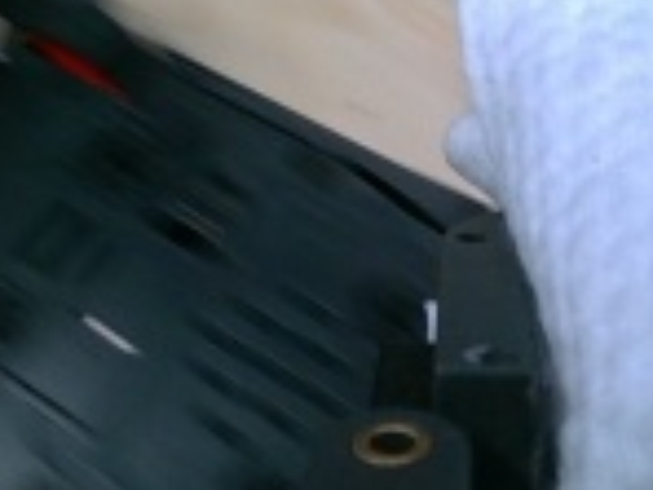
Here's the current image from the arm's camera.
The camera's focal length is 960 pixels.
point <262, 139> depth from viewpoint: 159 millimeters
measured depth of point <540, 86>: 85 millimeters
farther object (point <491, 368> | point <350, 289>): point <350, 289>
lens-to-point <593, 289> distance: 78 millimeters
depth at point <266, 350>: 141 millimeters
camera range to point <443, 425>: 74 millimeters
